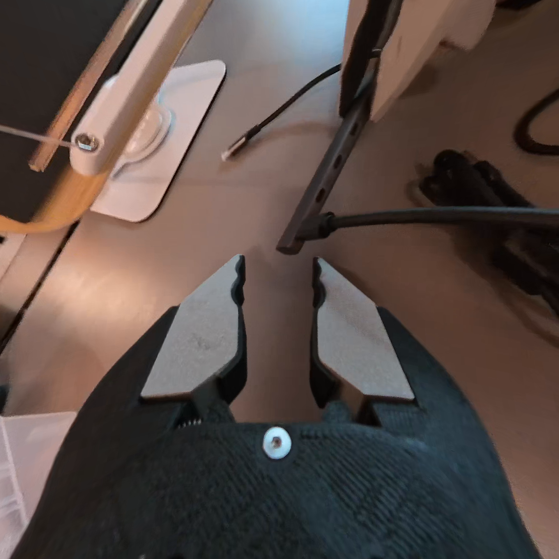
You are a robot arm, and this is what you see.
Quick one: depth of the table near column 239, row 186?
~22.1 centimetres

Which one is deeper in the image, the point at column 45, row 107 or the hub near column 327, row 175?
the point at column 45, row 107

Estimate how far from the lens the point at column 137, row 34 is.
~17.0 centimetres

Which is closer: the point at column 501, row 308, the point at column 13, row 464?
the point at column 501, row 308

closest to cam between the point at column 411, row 212 and the point at column 62, row 238?
the point at column 411, row 212

